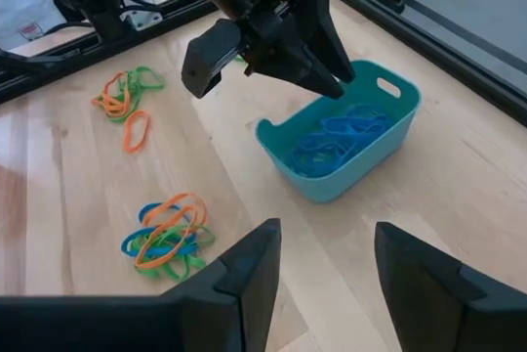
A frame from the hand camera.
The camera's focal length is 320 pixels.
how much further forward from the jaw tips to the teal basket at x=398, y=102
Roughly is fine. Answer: 0.25 m.
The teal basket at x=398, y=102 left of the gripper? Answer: No.
